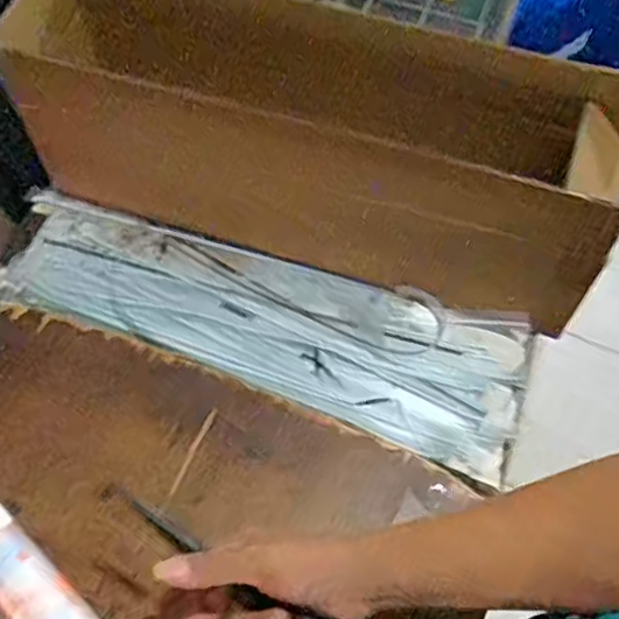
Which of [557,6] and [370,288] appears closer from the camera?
[370,288]

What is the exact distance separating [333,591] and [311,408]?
28.1cm

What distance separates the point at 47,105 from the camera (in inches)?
31.77

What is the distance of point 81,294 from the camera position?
2.620 feet

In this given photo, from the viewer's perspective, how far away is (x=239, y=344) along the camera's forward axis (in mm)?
766

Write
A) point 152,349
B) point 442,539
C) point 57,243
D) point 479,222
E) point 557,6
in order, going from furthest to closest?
point 557,6 > point 57,243 > point 152,349 > point 479,222 > point 442,539

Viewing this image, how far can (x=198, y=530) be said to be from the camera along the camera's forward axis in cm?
64.6

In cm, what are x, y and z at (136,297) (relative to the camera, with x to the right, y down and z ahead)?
(-19.2, -1.3, 79.4)

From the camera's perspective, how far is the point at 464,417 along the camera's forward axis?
730mm

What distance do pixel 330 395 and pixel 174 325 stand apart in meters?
0.19

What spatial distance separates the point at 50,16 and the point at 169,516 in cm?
52.3

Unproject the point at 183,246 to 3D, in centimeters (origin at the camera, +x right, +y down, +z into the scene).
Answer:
(-14.7, -7.3, 83.8)

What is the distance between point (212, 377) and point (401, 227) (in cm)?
24.7

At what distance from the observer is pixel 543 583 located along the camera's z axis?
42.2 centimetres

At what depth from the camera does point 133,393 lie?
28.69 inches

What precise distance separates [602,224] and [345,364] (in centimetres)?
28.8

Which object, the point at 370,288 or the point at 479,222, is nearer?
the point at 479,222

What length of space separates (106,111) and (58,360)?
0.28 m

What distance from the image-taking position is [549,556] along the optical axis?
42.1 centimetres

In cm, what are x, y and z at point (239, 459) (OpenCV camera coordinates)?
(-6.8, 14.6, 68.9)

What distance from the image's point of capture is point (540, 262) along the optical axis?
0.68 meters

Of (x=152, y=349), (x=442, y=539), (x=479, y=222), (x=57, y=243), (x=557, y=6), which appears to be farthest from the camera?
(x=557, y=6)

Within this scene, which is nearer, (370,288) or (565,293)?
(565,293)
